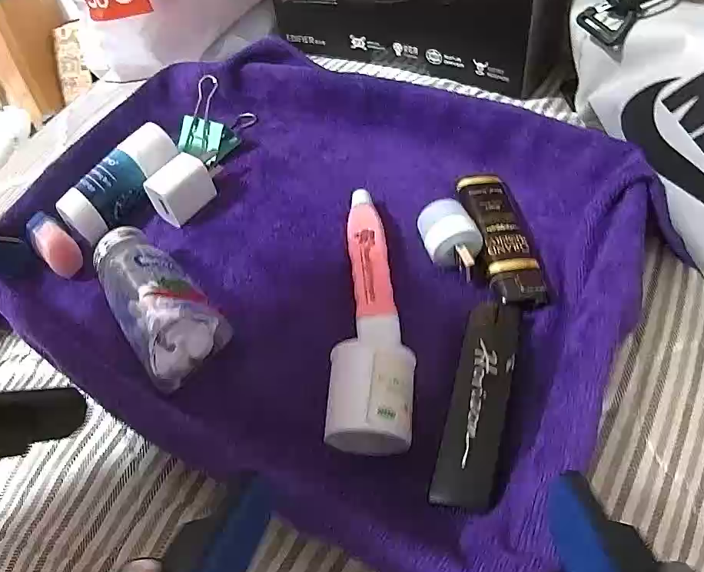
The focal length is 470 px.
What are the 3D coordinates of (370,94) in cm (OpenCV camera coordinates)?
(0.8, -11.0, 25.6)

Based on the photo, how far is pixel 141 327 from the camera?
173 mm

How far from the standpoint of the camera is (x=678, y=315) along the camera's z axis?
7.06 inches

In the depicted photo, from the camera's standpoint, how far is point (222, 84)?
295 millimetres

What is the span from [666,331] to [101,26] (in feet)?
1.546

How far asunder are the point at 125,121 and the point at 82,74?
1.827 feet

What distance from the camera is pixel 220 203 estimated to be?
0.832 ft

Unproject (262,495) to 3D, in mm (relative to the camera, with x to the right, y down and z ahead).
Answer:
(-21, 46, 97)

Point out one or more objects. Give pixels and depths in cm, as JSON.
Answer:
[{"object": "slim black case", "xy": [475, 404], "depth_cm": 15.3}]

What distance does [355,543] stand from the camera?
0.112 metres

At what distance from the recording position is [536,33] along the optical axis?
25.5cm

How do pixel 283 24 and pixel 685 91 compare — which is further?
pixel 283 24

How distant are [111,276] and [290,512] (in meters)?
0.134

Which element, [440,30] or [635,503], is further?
[440,30]

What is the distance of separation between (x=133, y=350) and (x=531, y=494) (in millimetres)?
178

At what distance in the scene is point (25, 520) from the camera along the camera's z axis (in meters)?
0.163

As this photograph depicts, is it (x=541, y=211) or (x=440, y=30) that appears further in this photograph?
(x=440, y=30)

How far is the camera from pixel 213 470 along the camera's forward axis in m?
0.135
